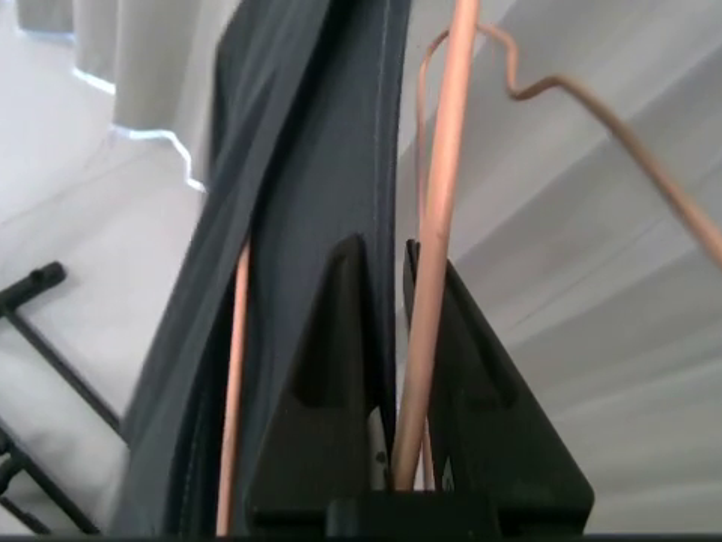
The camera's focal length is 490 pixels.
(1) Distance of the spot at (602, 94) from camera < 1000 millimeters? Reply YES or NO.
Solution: YES
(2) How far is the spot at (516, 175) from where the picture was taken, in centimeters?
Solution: 75.4
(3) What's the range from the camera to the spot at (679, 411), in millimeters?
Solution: 832
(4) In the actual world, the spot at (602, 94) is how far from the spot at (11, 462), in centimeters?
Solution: 108.1
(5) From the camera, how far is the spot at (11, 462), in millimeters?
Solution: 806
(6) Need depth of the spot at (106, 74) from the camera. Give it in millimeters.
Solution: 1234
